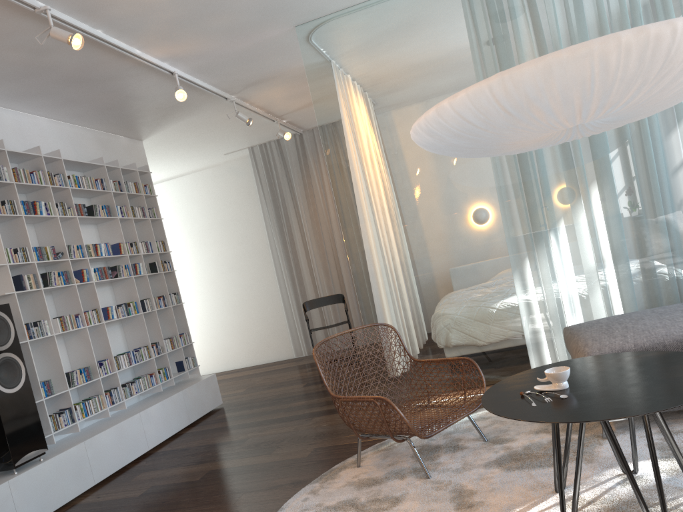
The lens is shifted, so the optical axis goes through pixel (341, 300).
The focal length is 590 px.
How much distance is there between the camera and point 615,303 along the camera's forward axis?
12.5 ft

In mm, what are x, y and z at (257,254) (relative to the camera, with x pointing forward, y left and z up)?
(7926, 1134, 619)

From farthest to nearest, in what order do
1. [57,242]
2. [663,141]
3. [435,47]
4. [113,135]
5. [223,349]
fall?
[223,349]
[113,135]
[57,242]
[435,47]
[663,141]

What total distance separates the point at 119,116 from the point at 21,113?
0.82 meters

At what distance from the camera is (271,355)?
805 centimetres

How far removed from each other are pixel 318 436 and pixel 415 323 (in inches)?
40.5

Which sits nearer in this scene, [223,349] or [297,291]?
[297,291]

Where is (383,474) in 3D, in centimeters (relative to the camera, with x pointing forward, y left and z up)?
(301, -22, -89)

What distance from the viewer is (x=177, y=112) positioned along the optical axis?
5395 mm

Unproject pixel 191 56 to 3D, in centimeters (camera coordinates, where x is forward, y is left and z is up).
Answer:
(422, 107, 175)

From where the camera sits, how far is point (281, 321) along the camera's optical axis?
7.96 meters

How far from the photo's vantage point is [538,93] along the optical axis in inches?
83.3

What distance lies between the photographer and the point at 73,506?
12.2 feet

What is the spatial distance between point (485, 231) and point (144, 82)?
2.80 m

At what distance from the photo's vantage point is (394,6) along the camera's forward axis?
393cm

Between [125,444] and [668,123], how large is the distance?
4.26 metres

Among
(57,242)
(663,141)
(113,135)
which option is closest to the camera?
(663,141)

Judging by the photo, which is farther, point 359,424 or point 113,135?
point 113,135

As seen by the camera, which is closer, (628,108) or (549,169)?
(628,108)

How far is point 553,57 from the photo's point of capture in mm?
2015

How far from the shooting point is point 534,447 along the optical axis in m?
2.90

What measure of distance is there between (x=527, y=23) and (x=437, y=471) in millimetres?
2816

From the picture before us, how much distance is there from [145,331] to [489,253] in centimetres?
299
